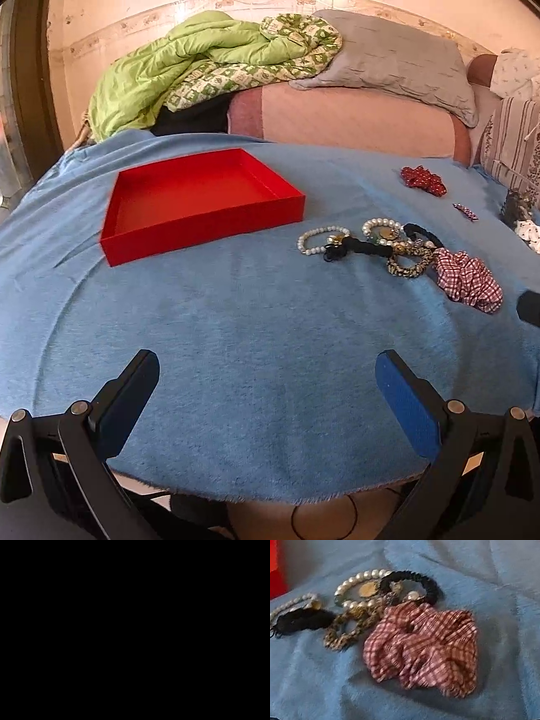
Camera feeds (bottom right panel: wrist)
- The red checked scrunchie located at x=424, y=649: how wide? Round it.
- Approx. 8 cm
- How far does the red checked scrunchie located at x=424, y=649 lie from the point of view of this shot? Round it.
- Approx. 19 cm
